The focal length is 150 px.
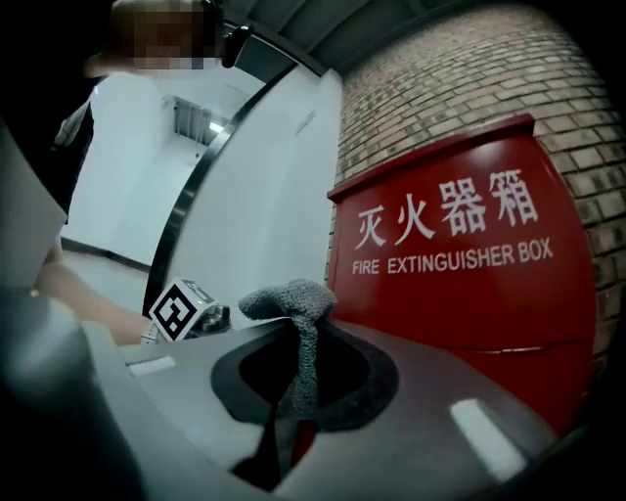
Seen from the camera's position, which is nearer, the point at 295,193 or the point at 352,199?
the point at 352,199

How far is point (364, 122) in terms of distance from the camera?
0.615 metres

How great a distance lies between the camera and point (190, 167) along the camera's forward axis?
2161 millimetres

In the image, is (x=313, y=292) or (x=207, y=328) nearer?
(x=313, y=292)

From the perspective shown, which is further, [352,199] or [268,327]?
[352,199]

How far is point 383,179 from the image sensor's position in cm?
21.0

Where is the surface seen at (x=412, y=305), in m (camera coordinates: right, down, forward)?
(0.108, 0.064, 0.135)

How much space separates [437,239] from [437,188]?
0.217 feet

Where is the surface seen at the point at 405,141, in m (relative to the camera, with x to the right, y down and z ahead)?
(0.329, -0.368, 0.406)

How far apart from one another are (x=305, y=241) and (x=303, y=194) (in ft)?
0.670

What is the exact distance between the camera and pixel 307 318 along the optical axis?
9.4 centimetres

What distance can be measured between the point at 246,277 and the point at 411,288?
1.717 feet

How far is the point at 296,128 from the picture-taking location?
738mm

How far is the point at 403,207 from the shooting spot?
0.175m

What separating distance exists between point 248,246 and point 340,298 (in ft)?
1.450

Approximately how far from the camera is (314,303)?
0.099m

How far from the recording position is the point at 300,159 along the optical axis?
64.9 cm

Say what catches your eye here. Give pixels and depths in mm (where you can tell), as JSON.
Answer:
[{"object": "brick wall", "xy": [460, 79]}, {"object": "red fire extinguisher box", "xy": [460, 295]}, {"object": "grey cloth", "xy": [294, 298], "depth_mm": 99}]
